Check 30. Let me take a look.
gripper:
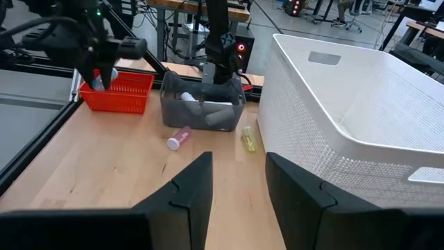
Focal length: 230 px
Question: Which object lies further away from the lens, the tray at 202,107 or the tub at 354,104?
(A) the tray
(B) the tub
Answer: B

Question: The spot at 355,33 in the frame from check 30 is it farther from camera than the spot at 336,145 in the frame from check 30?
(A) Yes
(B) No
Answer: A

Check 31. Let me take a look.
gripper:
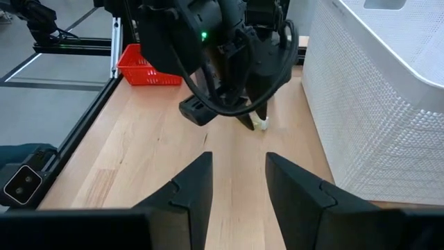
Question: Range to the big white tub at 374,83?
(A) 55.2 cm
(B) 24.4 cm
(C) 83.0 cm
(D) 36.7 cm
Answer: B

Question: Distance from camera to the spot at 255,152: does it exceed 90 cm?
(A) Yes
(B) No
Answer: B

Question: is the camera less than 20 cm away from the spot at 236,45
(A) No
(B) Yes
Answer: A

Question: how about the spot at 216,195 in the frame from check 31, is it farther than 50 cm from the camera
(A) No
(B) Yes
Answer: A

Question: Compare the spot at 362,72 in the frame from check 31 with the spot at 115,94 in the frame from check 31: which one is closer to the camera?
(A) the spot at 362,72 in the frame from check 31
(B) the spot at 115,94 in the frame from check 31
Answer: A

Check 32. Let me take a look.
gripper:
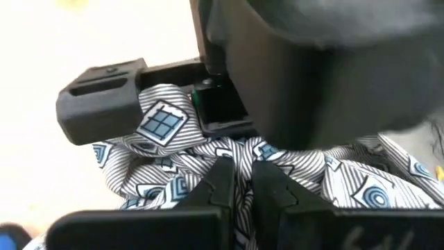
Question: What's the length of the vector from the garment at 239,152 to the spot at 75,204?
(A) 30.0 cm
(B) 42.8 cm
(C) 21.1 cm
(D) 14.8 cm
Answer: A

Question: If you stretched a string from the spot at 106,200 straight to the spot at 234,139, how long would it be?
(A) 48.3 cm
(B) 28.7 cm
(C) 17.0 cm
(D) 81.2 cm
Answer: B

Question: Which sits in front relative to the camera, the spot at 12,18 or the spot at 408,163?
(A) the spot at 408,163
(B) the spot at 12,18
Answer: A

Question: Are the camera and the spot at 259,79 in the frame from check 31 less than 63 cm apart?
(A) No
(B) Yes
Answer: B

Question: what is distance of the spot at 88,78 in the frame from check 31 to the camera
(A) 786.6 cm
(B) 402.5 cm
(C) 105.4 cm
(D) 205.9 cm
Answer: D

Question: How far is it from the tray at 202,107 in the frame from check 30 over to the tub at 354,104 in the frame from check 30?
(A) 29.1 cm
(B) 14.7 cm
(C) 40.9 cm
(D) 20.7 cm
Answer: C

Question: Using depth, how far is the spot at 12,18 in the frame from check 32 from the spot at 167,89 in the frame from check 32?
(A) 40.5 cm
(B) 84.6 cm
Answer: A

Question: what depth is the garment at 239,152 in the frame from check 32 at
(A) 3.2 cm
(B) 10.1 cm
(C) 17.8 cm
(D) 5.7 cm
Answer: B

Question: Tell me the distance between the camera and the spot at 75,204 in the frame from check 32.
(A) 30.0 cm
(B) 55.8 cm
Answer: A

